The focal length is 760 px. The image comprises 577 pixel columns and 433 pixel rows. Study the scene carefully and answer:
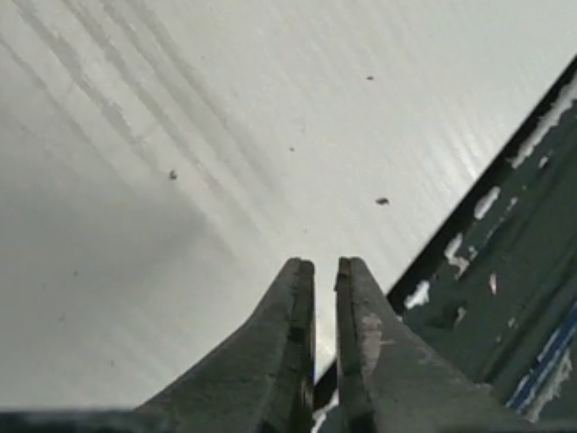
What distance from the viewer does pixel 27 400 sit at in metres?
0.157

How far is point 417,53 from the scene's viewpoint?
194 mm

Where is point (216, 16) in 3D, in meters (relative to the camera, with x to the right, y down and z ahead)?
(-0.015, -0.043, 0.162)

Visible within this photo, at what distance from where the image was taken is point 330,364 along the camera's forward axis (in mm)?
198

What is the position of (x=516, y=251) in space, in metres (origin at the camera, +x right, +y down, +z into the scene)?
(0.069, 0.010, 0.226)

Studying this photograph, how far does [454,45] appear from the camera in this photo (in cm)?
20.0

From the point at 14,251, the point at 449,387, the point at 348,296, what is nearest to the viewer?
the point at 449,387

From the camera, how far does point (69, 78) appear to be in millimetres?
149

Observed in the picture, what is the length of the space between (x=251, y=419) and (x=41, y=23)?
0.317 ft

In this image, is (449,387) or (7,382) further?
(7,382)

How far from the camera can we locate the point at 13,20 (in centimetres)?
14.1

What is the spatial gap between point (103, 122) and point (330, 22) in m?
0.059

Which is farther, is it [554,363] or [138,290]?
[554,363]

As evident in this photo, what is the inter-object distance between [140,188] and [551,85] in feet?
0.431

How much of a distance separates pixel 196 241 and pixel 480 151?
0.291ft

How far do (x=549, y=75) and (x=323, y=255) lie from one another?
9.2 cm

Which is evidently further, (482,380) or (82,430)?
(482,380)

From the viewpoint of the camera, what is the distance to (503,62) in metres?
0.211

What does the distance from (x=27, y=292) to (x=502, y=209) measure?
0.132 meters

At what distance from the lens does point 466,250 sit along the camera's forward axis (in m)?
0.215

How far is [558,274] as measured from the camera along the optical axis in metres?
0.237

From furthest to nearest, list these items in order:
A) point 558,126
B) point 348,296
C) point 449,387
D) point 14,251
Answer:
1. point 558,126
2. point 14,251
3. point 348,296
4. point 449,387

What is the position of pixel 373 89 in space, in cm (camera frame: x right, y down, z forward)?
(2.1, -3.2, 18.8)
